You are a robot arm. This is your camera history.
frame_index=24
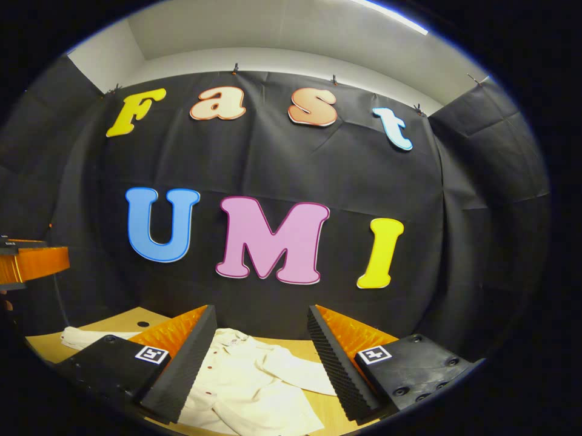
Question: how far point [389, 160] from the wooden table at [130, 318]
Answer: Close to 132.7 cm.

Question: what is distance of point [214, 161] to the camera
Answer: About 65.0 cm.

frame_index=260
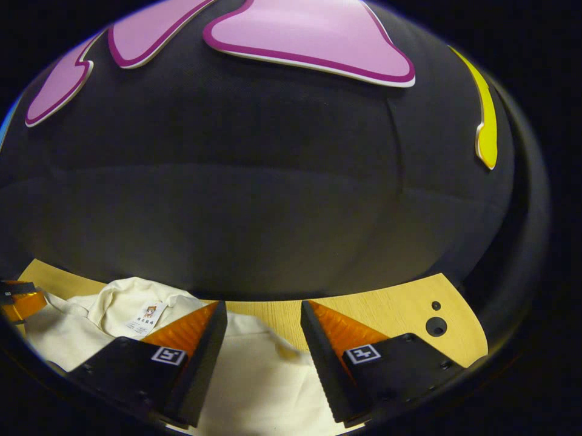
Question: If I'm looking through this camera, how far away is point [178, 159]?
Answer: That's 11.3 cm.

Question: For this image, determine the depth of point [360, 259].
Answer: It's 23.1 cm away.

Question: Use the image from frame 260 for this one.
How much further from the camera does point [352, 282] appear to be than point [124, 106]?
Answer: About 20.1 cm.

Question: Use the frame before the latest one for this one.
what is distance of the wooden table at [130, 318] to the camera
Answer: About 48.4 cm from the camera.

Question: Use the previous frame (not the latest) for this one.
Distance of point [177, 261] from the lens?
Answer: About 61.5 cm.

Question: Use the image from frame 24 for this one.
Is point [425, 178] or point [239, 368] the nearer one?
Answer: Point [239, 368] is nearer.

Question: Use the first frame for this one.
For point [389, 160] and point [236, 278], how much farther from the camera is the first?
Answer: Depth difference is 10.1 cm.

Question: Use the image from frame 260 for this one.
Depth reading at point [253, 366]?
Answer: Approximately 15.0 cm.

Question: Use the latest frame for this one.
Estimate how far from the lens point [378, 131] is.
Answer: Close to 12.5 cm.

